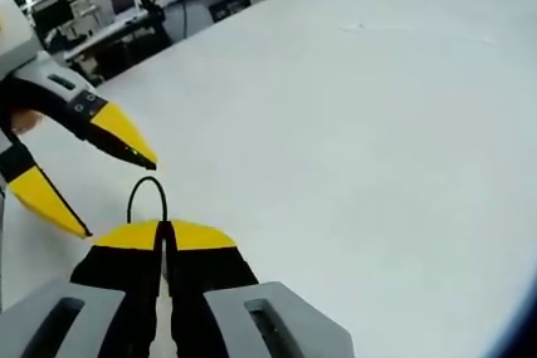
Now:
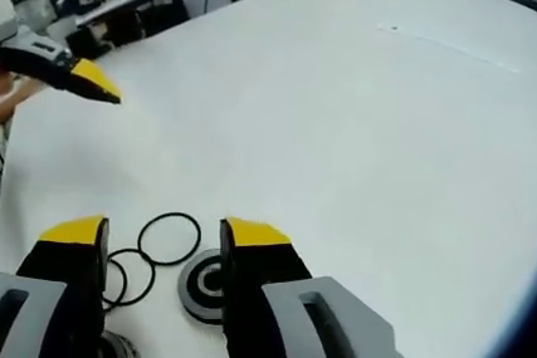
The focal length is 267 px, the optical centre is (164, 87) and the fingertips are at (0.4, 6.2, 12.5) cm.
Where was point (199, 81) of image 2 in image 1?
[182, 98]
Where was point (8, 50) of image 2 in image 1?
[24, 83]
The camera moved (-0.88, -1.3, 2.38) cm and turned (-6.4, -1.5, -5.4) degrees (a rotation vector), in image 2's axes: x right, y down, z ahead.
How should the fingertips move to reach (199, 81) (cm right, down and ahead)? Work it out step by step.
In image 1: (182, 98)
Lens distortion: too large to triangulate
Estimated depth: about 34.6 cm
Right of the camera = (x - centre x) * depth / focal length = (199 - 164) * 34.6 / 267 = 4.5 cm
Down from the camera = (y - centre y) * depth / focal length = (81 - 87) * 34.6 / 267 = -0.8 cm
From the fingertips = (right, down, depth) - fingertips = (4.5, -0.8, 34.6) - (0.4, 6.2, 12.5) = (4.1, -7.0, 22.1) cm
Would closing now pinch that exact spot? no
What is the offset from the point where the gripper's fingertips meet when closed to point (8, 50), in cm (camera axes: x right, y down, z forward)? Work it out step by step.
In image 1: (24, 83)
Lens distortion: too large to triangulate
Estimated depth: about 21.3 cm
Right of the camera: about -14.3 cm
Down from the camera: about -3.3 cm
From the fingertips = (right, down, depth) - fingertips = (-14.3, -3.3, 21.3) - (0.4, 6.2, 12.5) = (-14.7, -9.5, 8.8) cm
Would closing now pinch that exact spot? no
